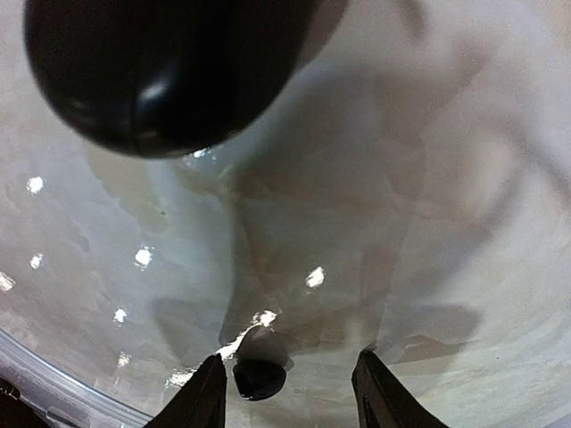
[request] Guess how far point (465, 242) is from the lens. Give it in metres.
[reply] 0.062 metres.
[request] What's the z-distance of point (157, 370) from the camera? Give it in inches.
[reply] 4.6 inches.
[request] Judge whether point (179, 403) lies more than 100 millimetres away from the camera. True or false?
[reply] False.
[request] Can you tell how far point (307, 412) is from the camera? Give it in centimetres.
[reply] 12.8 centimetres.
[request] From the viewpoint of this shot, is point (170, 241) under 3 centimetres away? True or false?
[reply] False.
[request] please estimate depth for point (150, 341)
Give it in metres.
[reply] 0.101 metres.
